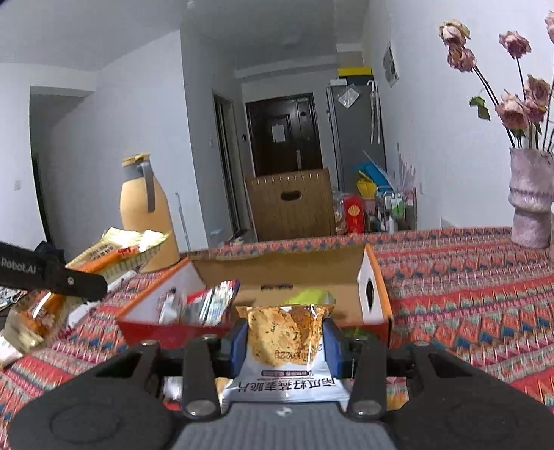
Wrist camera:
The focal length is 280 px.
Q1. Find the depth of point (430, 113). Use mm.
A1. 1402 mm

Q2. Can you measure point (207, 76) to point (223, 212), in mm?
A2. 1820 mm

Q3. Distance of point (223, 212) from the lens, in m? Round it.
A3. 3.57 m

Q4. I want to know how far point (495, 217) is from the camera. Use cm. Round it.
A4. 85 cm

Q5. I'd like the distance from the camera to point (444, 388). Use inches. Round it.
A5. 2 in

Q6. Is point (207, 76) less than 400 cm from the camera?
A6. yes

